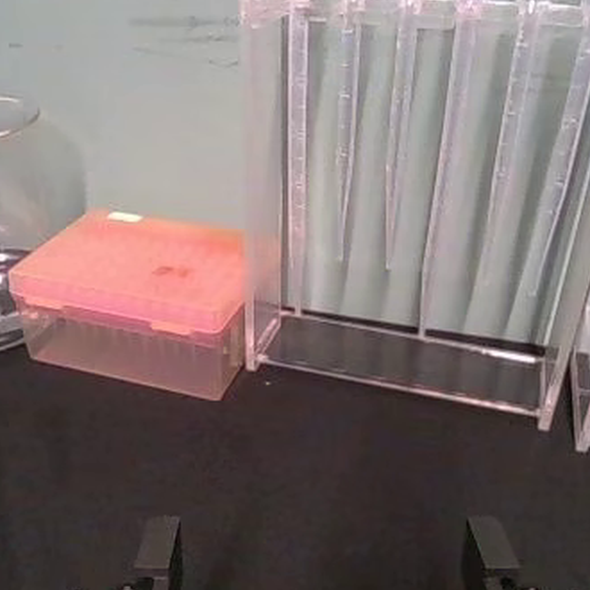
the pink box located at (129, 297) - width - 11.8 centimeters
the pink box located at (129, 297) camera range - 33.8 centimeters
